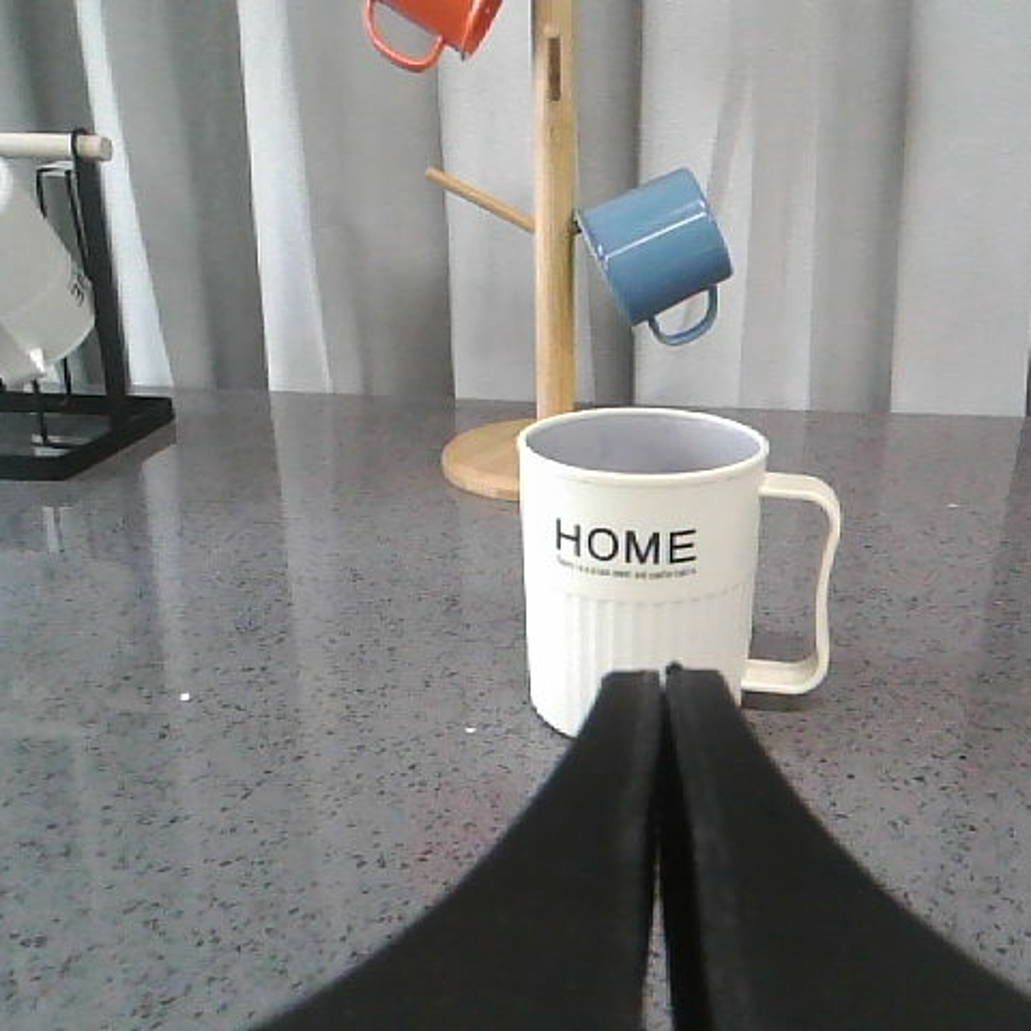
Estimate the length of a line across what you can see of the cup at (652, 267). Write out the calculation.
Actual size ≈ 6.8 cm
Edges: (610, 287), (721, 235)
Apparent size = √((721 - 610)² + (287 - 235)²) = 123 px
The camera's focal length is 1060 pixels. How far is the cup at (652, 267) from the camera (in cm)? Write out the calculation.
Depth = focal length · actual size / apparent size = 1060 · 6.8 / 123 = 58.6 cm
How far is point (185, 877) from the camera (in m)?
0.289
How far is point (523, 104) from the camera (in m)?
0.697
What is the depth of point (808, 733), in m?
0.364
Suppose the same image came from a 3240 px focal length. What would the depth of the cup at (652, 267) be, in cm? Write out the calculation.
Depth = focal length · actual size / apparent size = 3240 · 6.8 / 123 = 179.1 cm
